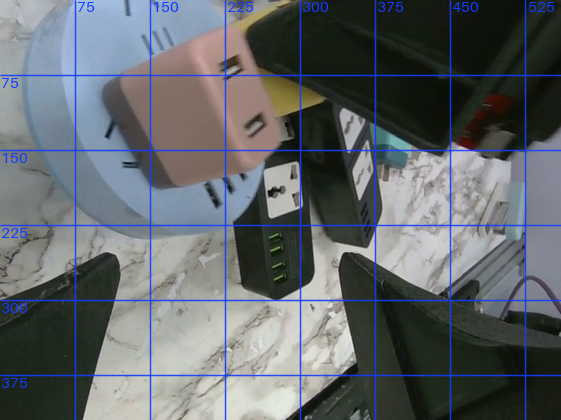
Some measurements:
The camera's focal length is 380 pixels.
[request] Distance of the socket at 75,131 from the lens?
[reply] Approx. 112 millimeters
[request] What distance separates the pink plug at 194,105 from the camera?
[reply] Approx. 105 millimeters
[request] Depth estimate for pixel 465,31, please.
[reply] Approx. 113 millimeters
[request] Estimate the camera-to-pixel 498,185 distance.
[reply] Approx. 639 millimeters
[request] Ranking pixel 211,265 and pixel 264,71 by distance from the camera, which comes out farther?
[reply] Pixel 211,265
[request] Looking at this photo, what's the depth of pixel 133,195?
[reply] Approx. 125 millimeters
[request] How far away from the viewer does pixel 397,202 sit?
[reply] Approx. 431 millimeters
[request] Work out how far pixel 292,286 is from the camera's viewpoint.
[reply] Approx. 280 millimeters
